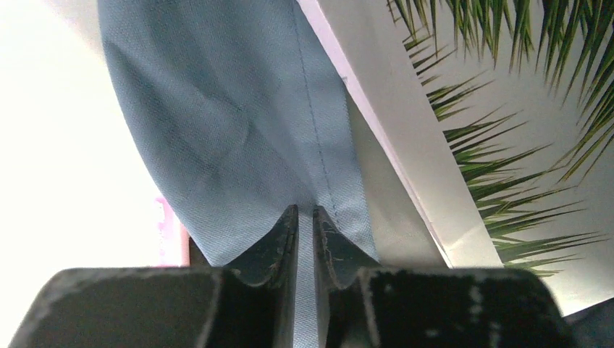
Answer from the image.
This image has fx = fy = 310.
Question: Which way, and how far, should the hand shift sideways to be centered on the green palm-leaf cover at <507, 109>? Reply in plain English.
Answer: 7.1 cm right, approximately.

